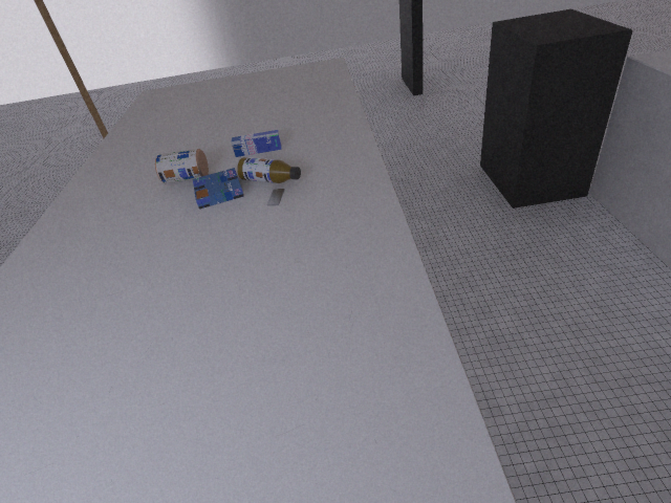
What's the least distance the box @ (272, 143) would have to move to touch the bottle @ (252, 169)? Roughly 107mm.
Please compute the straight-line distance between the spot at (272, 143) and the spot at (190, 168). Roughly 230mm.
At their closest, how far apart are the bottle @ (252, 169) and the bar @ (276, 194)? Roughly 18mm.
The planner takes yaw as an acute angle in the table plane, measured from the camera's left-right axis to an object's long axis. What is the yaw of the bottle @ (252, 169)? Roughly 23°.
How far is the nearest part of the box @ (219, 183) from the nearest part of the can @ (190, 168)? Roughly 10mm.
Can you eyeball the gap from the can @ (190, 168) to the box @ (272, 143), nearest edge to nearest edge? Roughly 81mm.
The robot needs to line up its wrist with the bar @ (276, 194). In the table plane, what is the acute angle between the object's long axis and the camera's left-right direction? Roughly 83°.
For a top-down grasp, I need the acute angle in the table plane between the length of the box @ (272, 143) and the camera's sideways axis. Roughly 6°.
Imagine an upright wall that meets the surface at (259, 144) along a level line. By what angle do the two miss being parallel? Roughly 0°.
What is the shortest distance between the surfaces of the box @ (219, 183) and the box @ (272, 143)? Roughly 111mm.
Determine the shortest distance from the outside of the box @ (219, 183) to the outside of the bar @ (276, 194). Roughly 67mm.
